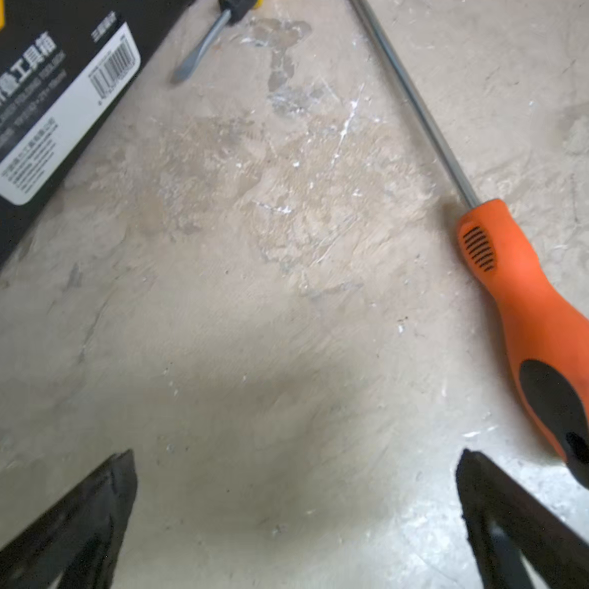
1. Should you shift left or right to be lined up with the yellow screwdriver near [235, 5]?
Left
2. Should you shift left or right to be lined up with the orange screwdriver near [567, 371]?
Right
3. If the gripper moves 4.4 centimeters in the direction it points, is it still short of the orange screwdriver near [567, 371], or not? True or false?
False
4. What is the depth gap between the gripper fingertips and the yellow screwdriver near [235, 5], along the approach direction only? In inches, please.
About 5.7 inches
